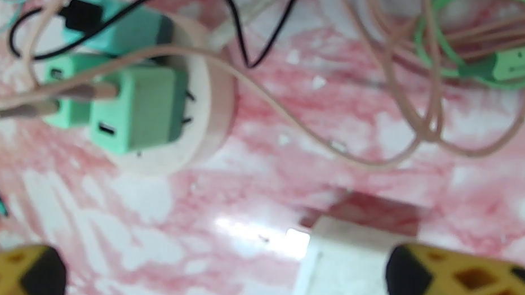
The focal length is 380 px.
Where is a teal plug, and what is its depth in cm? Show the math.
Position in the image: (144, 119)
Endpoints: (138, 65), (138, 150)
Size in pixels = 150 - 65 = 85 px
Physical size ≈ 4.1 cm
Depth = focal length × physical size / size in pixels = 380 × 4.1 / 85 = 18.3 cm
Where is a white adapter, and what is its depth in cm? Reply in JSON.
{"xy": [339, 289], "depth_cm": 15.8}
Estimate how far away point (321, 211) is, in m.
0.195
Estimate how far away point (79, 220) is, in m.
0.300
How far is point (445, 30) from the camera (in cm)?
16.0
